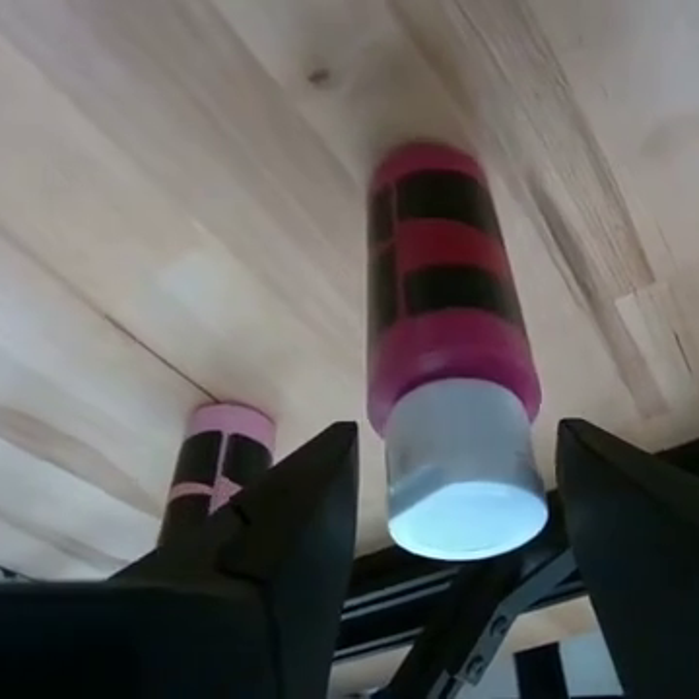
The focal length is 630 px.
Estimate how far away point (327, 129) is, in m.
0.16
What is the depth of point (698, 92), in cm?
15.7
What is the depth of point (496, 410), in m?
0.10
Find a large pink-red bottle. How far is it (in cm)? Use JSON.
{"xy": [451, 369], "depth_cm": 10.9}
